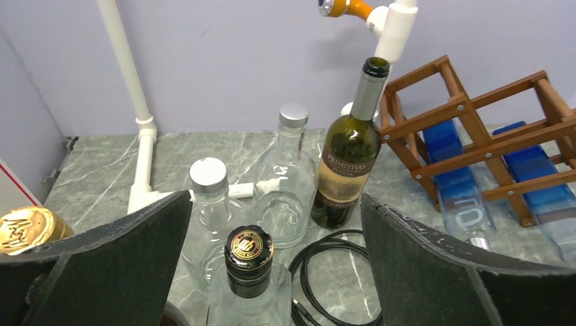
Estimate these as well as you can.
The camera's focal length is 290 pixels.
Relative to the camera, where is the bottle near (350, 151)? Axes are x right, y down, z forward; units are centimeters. 8.1, -1.7, 37.2
